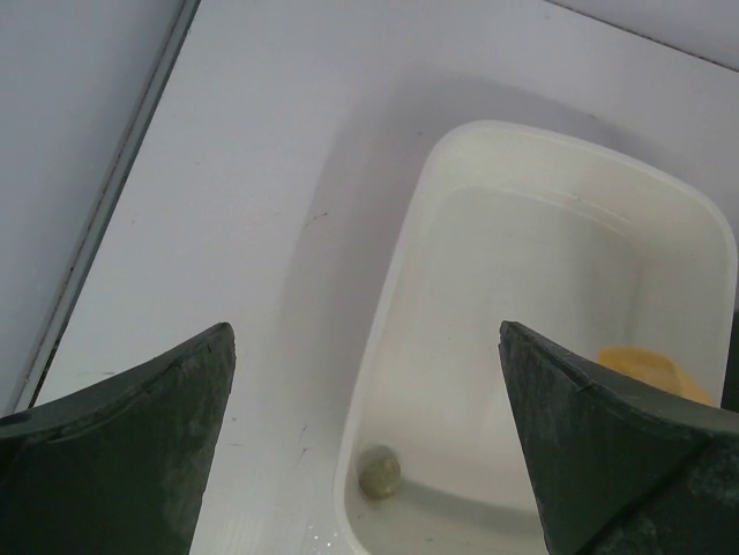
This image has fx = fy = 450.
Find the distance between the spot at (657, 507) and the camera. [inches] 2.7 in
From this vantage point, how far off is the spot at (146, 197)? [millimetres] 398 mm
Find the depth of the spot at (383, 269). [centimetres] 41.1 cm
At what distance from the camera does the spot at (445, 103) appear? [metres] 0.439 m
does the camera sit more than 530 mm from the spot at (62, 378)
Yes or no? No
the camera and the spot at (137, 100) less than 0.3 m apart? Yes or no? No
